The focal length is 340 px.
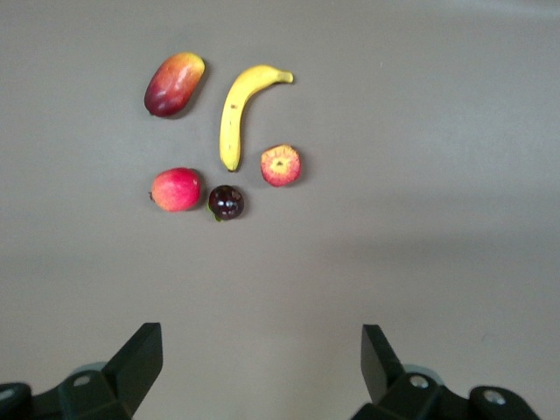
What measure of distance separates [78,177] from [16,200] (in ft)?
0.43

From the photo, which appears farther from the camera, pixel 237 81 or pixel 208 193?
pixel 208 193

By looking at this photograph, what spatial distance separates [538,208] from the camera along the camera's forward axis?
58.8 centimetres

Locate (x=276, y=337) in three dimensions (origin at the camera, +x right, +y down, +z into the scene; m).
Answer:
(-0.013, 0.235, 0.645)

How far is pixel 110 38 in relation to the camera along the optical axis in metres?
0.58

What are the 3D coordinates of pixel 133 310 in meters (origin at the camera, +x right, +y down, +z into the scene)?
(-0.289, 0.186, 0.652)

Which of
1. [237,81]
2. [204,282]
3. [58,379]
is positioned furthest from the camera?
[58,379]

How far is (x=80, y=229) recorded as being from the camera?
63.3cm

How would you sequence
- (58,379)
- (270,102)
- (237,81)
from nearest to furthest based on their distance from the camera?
(237,81) < (270,102) < (58,379)

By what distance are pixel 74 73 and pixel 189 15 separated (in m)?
0.23

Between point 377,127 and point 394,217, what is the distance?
16.1 cm

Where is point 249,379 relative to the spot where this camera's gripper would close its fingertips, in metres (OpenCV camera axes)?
(-0.054, 0.262, 0.497)

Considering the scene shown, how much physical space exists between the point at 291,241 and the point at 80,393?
0.53 m

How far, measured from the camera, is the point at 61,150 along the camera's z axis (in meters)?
0.61

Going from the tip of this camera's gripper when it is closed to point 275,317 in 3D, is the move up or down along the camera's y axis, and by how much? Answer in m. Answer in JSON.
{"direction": "down", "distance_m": 0.133}

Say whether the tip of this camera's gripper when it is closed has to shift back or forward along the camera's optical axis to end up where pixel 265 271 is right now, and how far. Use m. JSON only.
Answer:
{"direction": "forward", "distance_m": 0.464}

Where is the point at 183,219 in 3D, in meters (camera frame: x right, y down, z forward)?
(-0.183, 0.010, 0.622)

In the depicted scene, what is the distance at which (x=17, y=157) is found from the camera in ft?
2.03

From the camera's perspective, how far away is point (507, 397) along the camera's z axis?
0.307ft

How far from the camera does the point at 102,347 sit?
0.67 meters

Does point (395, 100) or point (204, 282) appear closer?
point (395, 100)

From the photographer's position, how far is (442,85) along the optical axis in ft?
1.87

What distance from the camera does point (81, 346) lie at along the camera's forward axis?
0.67 m

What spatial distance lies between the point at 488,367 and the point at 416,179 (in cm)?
38.4

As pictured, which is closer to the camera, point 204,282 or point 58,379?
point 204,282

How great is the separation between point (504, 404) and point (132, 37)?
68.7 cm

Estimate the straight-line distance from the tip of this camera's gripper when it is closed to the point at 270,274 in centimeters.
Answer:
46.7
